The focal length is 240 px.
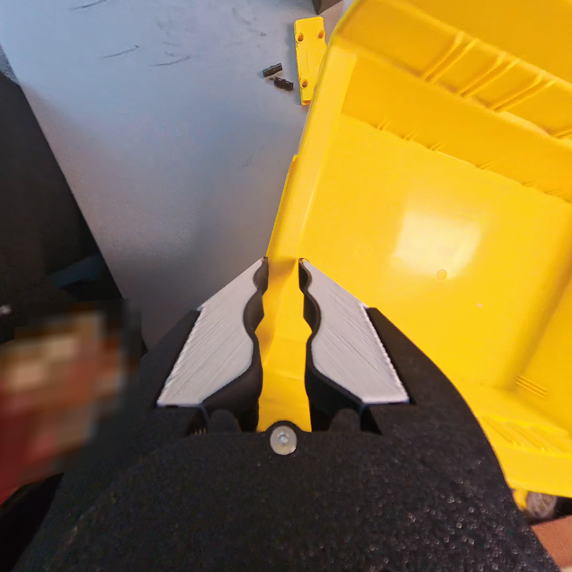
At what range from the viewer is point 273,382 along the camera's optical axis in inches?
6.25

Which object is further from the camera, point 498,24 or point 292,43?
point 292,43

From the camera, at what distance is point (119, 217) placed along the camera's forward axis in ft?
0.724

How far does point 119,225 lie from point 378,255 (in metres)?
0.239

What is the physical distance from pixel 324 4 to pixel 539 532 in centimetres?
50.6

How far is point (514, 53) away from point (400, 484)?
0.193 metres

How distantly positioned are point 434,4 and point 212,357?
17.9cm

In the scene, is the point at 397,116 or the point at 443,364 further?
the point at 443,364

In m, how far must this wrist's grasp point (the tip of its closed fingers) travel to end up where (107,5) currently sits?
0.256

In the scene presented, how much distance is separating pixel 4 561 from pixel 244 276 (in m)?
0.183

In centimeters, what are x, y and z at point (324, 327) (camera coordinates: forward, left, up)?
(8.7, -1.4, -1.5)

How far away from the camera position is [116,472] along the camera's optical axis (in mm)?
50

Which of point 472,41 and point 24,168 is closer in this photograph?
point 472,41

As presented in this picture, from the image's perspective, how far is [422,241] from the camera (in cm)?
21.4

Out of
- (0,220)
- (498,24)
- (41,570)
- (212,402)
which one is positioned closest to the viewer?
(41,570)

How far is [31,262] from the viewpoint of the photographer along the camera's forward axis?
17.0cm

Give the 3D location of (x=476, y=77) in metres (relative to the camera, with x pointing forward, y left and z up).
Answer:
(0.135, -0.107, 0.118)

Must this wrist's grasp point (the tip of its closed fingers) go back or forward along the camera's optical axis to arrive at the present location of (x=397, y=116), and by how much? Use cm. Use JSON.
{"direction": "forward", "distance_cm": 2.2}

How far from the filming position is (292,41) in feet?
0.641

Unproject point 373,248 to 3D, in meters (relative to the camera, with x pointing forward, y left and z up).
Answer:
(0.213, -0.078, 0.033)

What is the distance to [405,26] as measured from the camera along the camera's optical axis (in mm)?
120

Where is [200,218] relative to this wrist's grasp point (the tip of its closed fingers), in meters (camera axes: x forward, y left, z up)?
(0.068, 0.079, 0.047)

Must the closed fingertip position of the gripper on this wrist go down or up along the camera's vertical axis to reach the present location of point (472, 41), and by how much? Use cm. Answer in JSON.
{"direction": "up", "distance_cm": 10.6}

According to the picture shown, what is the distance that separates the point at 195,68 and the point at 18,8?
5.67 inches

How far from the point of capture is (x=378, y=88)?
0.510 feet

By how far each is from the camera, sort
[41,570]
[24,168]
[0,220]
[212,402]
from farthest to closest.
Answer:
[24,168], [0,220], [212,402], [41,570]

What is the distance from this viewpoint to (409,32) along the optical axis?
0.399ft
